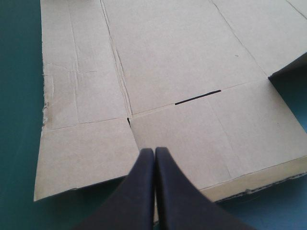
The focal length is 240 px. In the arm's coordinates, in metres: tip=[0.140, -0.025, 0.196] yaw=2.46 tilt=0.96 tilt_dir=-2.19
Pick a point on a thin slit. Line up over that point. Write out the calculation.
Thin slit: at (197, 97)
Going straight down, the gripper lands at: (166, 212)
Error right in the picture ≈ 0.046 m
Error up in the picture ≈ 0.130 m
Picture right, in the arm's axes = (cos(yaw), sin(yaw)) = (cos(2.46), sin(2.46)) = (-0.777, 0.630)
Picture up, in the arm's axes = (-sin(yaw), cos(yaw)) = (-0.630, -0.777)
Move = error right × picture right + error up × picture up = 0.046 × (-0.777, 0.630) + 0.130 × (-0.630, -0.777) = (-0.118, -0.072) m
New position = tip + move = (0.140, -0.025) + (-0.118, -0.072) = (0.022, -0.097) m
Distance to move = √((-0.118)² + (-0.072)²) = 0.138 m
Lined up before the move (within 0.02 m)? 0.138 ≥ 0.02, so no
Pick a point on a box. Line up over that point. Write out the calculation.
Box: at (182, 63)
Going straight down, the gripper lands at: (166, 212)
Error right in the picture ≈ 0.032 m
Error up in the picture ≈ 0.189 m
Picture right, in the arm's axes = (cos(yaw), sin(yaw)) = (cos(2.46), sin(2.46)) = (-0.777, 0.630)
Picture up, in the arm's axes = (-sin(yaw), cos(yaw)) = (-0.630, -0.777)
Move = error right × picture right + error up × picture up = 0.032 × (-0.777, 0.630) + 0.189 × (-0.630, -0.777) = (-0.144, -0.127) m
New position = tip + move = (0.140, -0.025) + (-0.144, -0.127) = (-0.004, -0.152) m
Distance to move = √((-0.144)² + (-0.127)²) = 0.192 m
Lined up before the move (within 0.02 m)? 0.192 ≥ 0.02, so no
